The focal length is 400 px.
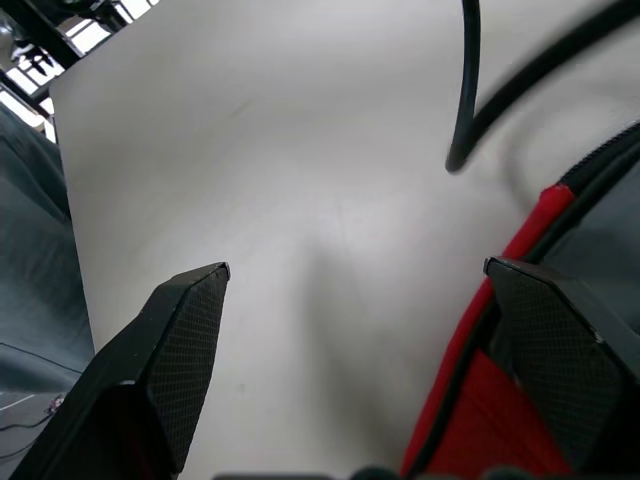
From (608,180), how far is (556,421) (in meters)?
0.072

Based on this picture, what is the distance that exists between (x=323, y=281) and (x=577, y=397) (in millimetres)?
88

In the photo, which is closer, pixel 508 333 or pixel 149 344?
pixel 149 344

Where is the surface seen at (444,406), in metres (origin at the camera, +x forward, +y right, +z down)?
(0.095, 0.031, 0.040)

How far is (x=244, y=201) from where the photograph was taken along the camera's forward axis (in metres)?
0.181

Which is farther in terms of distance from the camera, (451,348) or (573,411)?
(451,348)

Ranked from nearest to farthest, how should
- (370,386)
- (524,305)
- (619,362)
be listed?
1. (619,362)
2. (524,305)
3. (370,386)

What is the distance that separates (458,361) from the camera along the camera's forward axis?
9.9cm

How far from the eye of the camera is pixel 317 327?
134 millimetres

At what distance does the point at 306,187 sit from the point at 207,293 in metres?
0.093

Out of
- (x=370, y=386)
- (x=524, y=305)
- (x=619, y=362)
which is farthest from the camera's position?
(x=370, y=386)

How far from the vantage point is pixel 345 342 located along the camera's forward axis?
12.8 cm

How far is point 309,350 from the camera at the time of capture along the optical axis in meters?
0.131

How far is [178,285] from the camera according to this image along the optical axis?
3.14 inches

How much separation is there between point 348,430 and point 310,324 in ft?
0.118

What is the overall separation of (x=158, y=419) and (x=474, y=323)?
78mm

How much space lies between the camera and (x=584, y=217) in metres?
0.113

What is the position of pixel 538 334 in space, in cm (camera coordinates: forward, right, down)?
(7.9, 4.5, 1.9)

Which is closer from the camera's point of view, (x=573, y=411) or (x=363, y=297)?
(x=573, y=411)

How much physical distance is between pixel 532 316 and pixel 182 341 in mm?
70

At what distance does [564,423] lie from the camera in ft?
0.229

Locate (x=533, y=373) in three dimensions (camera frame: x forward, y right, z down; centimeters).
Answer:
(8.0, 4.4, 2.7)

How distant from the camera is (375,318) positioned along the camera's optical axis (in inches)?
5.06
